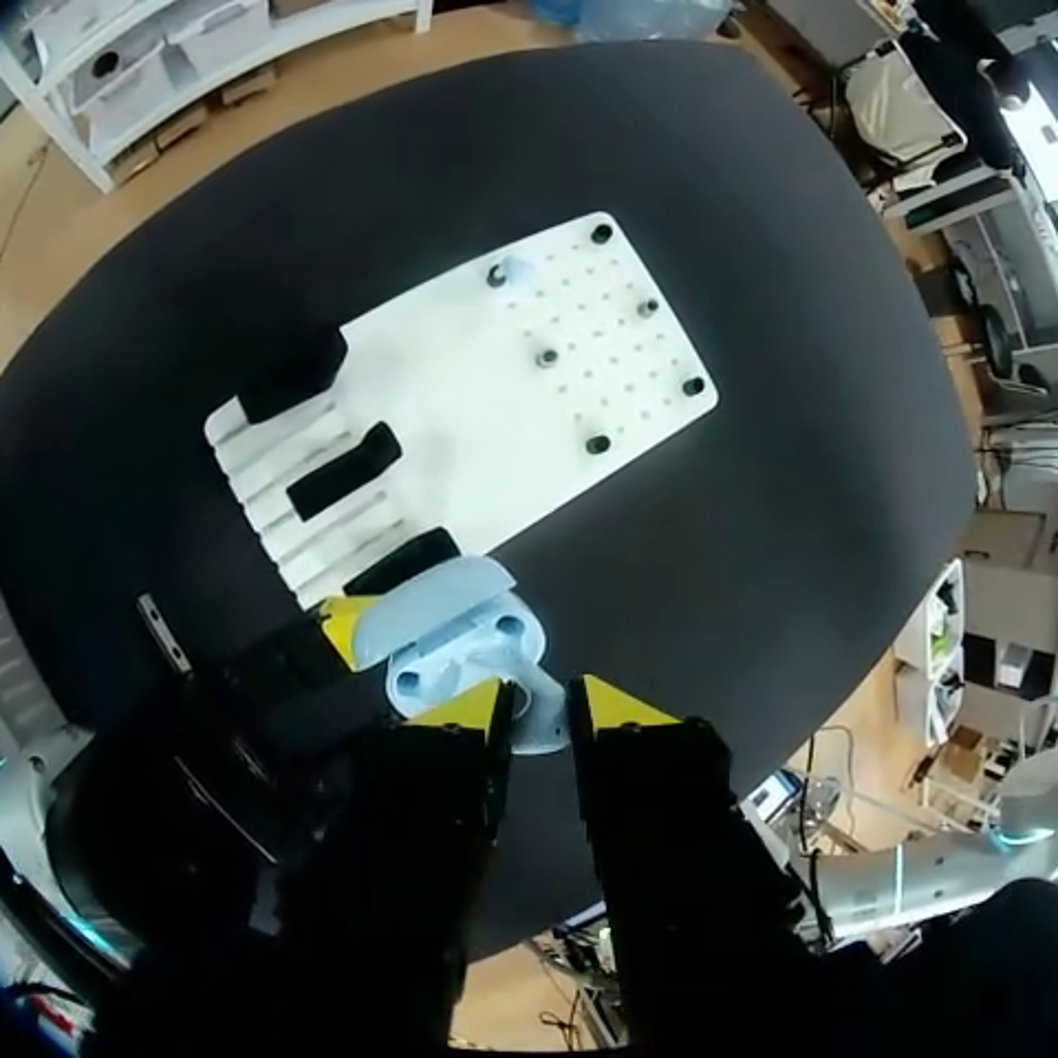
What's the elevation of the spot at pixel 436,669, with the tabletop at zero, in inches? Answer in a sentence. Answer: It's 6in up.
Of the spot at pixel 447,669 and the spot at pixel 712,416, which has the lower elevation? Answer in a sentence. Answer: The spot at pixel 712,416 is lower.
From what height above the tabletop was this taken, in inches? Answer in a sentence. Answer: The camera is at 11in.
